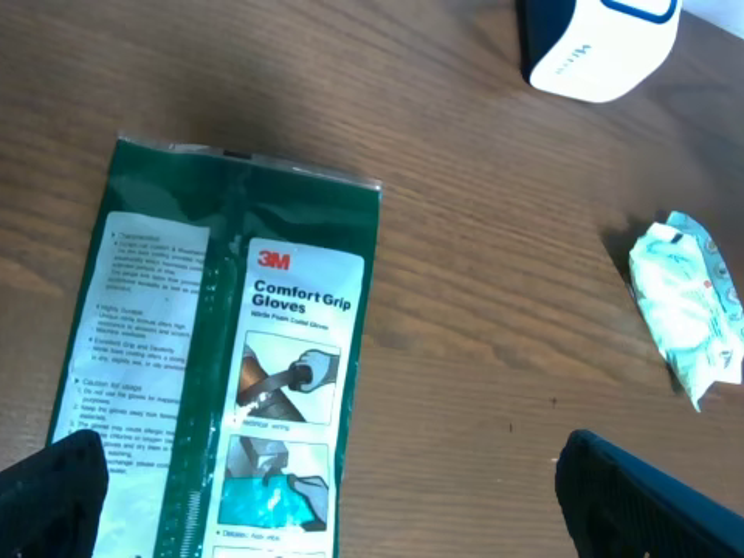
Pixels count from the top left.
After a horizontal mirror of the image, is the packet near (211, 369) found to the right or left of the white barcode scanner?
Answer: Right.
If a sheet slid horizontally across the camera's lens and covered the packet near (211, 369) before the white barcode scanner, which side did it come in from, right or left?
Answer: Left.
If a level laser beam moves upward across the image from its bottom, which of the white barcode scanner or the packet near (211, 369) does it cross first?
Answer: The packet.
